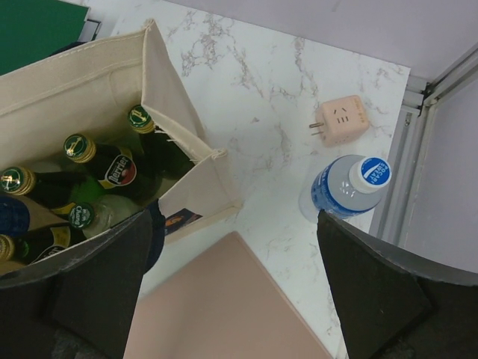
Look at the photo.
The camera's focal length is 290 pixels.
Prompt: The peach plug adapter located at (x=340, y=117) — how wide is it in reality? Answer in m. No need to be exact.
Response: 0.07

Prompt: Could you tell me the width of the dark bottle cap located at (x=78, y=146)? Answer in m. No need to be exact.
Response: 0.03

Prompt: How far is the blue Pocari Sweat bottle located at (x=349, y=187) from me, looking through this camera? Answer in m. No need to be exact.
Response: 0.28

